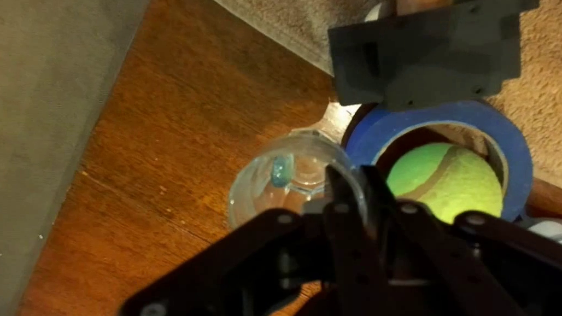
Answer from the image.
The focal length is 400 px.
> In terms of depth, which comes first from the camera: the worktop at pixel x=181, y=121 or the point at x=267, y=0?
the point at x=267, y=0
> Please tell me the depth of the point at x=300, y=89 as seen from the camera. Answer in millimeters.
roughly 257 mm
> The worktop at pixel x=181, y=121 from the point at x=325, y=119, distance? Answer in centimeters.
roughly 9.7 cm
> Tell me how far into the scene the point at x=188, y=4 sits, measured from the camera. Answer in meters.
roughly 0.244 m
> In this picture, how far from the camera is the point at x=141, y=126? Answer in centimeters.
roughly 27.7 cm
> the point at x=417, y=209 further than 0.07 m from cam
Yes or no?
yes
